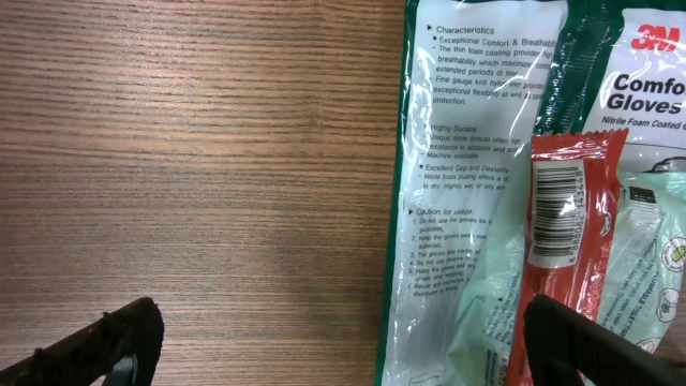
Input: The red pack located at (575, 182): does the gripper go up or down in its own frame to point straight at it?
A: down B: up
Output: B
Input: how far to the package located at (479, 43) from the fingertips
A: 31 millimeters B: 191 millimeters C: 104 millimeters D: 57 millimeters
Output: C
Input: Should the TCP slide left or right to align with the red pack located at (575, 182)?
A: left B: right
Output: B
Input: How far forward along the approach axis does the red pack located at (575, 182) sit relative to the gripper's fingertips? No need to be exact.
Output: 19 millimeters
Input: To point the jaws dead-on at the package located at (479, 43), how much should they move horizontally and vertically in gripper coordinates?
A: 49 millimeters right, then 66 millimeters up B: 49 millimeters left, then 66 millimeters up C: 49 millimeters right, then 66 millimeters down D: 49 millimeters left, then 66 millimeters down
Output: A
